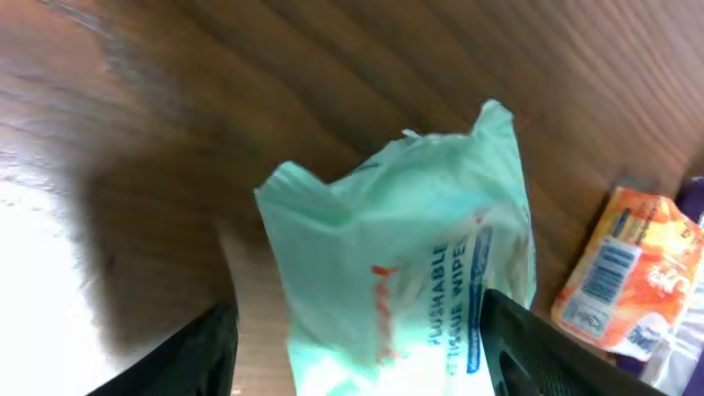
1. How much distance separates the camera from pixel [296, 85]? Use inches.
3.7 inches
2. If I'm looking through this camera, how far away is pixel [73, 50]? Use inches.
2.8 inches
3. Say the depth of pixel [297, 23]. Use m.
0.090 meters
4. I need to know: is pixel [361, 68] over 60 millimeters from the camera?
yes
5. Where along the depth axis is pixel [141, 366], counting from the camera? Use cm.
6.4 centimeters
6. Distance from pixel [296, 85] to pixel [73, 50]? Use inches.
1.9 inches
